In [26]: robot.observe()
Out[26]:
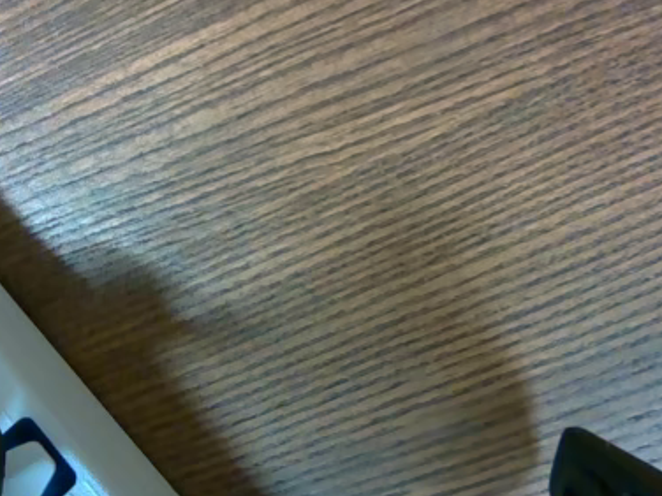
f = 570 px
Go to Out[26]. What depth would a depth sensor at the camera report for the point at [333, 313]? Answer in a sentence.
The depth is 11.2 cm.
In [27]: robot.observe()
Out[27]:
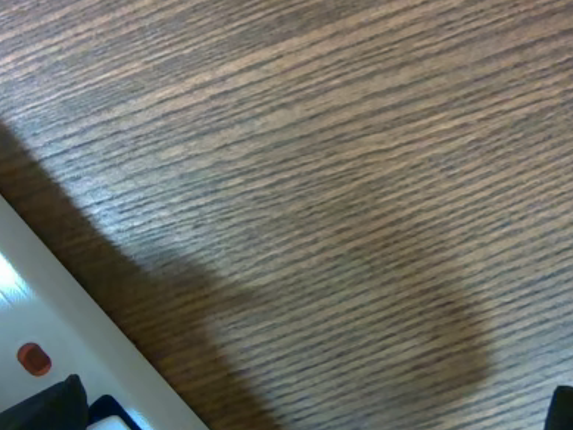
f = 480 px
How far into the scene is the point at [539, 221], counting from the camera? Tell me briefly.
10.8 cm from the camera.
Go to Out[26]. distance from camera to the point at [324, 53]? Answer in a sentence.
I'd say 11.1 cm.
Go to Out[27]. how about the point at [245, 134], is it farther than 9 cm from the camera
Yes
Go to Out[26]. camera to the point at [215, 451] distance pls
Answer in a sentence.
I'd estimate 11.4 cm.
